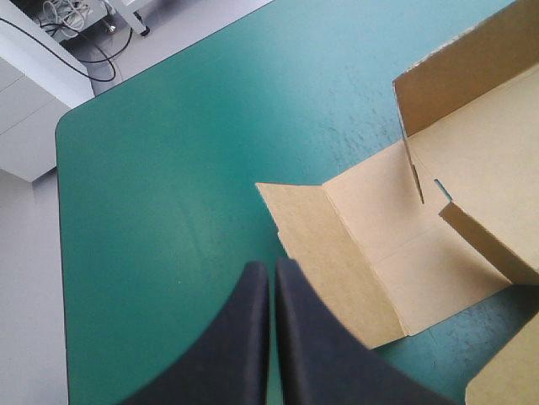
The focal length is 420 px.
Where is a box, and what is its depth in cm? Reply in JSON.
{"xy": [425, 228], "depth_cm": 42.4}
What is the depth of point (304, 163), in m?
0.51
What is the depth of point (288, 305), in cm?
9.0
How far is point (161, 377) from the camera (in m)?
0.07
